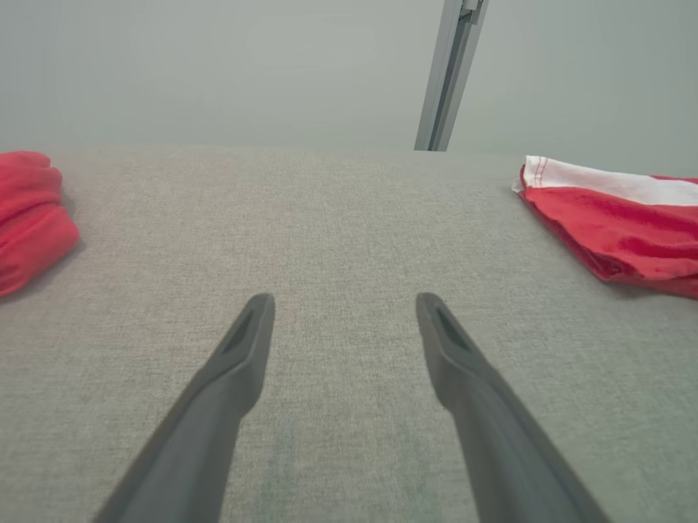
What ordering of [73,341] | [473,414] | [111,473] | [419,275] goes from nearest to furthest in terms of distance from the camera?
[473,414]
[111,473]
[73,341]
[419,275]

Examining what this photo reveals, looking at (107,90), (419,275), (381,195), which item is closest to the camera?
(419,275)

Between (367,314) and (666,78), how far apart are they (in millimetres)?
836

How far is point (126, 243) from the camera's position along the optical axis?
21.7 centimetres

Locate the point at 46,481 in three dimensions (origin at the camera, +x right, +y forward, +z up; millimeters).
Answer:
(-107, 118, -78)

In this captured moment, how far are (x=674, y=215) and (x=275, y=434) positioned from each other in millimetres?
301

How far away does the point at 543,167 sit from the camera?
0.953 ft

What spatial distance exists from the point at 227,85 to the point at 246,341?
2.037 feet

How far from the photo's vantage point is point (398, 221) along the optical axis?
0.257m

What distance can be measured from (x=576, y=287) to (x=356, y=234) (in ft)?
0.462

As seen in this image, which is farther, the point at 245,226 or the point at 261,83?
the point at 261,83

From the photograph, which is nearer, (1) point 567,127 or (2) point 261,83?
(2) point 261,83

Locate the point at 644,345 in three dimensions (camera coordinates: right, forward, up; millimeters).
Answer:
(159, 185, -45)

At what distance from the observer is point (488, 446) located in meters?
0.060

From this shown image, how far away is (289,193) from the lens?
0.283 m

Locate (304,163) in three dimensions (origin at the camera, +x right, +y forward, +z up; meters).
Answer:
(-0.042, 0.343, 0.093)

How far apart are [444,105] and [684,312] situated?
56.1 cm

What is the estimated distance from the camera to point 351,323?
180mm

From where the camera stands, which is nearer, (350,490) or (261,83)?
(350,490)

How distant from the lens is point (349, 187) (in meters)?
0.296

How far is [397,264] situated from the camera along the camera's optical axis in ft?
0.717

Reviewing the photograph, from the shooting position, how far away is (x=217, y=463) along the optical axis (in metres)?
0.065

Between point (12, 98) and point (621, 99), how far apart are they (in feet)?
3.508
